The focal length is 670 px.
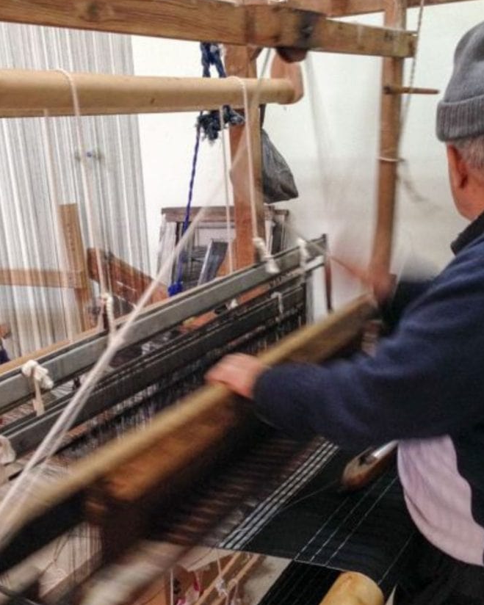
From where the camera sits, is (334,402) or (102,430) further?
(102,430)

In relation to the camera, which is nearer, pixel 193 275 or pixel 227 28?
pixel 227 28

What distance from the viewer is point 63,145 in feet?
8.69

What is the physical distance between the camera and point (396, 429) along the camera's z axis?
867 millimetres

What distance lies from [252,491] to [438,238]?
2.17m

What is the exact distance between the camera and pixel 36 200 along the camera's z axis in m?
2.72

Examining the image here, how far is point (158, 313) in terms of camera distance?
1.22 meters

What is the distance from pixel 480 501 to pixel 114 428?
22.9 inches

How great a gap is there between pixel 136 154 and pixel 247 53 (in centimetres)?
143

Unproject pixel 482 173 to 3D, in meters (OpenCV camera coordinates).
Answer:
(0.32, -0.17, 0.91)

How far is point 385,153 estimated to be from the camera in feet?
5.22

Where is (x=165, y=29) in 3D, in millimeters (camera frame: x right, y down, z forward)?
(-93, -331, 821)

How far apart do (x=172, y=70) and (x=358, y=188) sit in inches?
63.8

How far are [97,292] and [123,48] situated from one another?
1.09 meters

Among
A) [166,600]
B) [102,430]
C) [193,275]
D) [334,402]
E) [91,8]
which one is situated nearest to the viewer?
[91,8]

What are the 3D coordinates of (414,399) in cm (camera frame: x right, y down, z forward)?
(22, 12, 84)

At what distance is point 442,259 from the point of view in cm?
295

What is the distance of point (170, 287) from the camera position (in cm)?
235

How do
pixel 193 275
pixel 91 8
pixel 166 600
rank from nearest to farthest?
1. pixel 91 8
2. pixel 166 600
3. pixel 193 275

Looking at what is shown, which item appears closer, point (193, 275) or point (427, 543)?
point (427, 543)

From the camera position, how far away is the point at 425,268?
1421 millimetres

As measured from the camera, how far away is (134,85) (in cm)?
113

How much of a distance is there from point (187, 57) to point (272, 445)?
2673 mm
